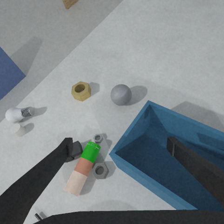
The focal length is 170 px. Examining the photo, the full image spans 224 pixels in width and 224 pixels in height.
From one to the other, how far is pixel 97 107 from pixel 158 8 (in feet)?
1.075

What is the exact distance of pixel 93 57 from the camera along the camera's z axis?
1.230ft

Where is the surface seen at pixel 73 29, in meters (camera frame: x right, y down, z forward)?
(-0.419, -0.907, 1.821)

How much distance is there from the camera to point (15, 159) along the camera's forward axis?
0.271 meters

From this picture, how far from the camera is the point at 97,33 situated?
1.388 feet

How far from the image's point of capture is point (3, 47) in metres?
1.942

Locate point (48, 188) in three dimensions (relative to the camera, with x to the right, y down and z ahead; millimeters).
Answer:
(-89, 108, 233)

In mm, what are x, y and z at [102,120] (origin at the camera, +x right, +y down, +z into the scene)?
(-15, 14, 276)

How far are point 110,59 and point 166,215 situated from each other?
338 millimetres

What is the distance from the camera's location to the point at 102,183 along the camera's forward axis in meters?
0.222

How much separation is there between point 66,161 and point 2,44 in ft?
7.603

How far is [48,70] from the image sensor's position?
1514 millimetres

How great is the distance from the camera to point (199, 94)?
265mm

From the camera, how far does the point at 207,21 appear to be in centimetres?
36.0

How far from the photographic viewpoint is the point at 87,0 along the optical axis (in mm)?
2164

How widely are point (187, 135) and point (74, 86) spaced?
208 mm
